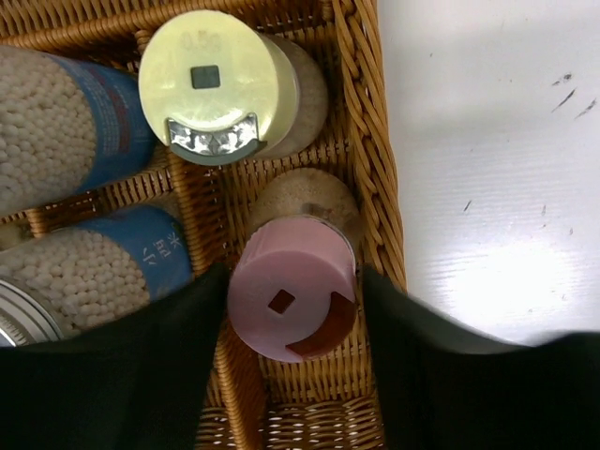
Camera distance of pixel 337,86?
From the lens, pixel 337,86 is about 0.211 metres away.

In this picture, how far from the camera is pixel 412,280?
The depth at pixel 412,280 is 0.248 metres.

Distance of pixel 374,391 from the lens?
From where the picture was taken, pixel 374,391 is about 0.098 metres away.

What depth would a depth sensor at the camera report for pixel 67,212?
The distance between the lens and pixel 67,212 is 0.214 metres.

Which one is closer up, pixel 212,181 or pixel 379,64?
From the camera's viewpoint, the closer of pixel 212,181 and pixel 379,64 is pixel 379,64.

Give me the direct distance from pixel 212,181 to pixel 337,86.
The segment joining pixel 212,181 and pixel 337,86 has a length of 0.092 metres.

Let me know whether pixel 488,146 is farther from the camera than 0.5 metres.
nope

